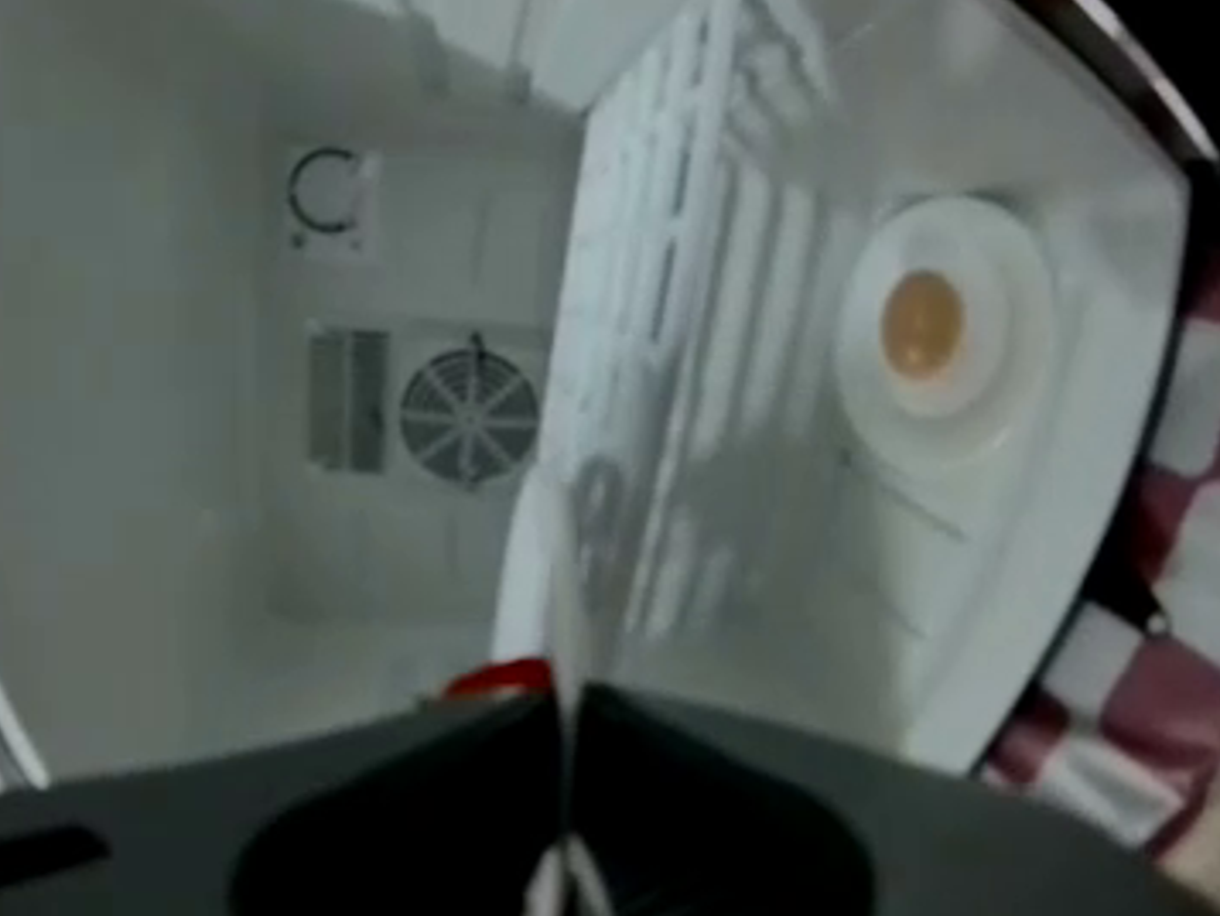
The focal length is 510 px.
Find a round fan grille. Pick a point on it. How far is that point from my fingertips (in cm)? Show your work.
Where the fingertips would meet: at (528, 684), depth ≈ 10.7 cm
Round fan grille: at (469, 415), depth ≈ 29.1 cm
Forward = object depth - fingertip depth = 29.1 - 10.7 = 18.4 cm
Right of the fingertips ≈ -4.5 cm
Down from the fingertips ≈ -6.9 cm
Distance = √(forward² + right² + down²) = √(18.4² + (-4.5)² + (-6.9)²) = 20.2 cm
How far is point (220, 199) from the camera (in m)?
0.203
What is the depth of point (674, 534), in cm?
35.7
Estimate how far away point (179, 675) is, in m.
0.200
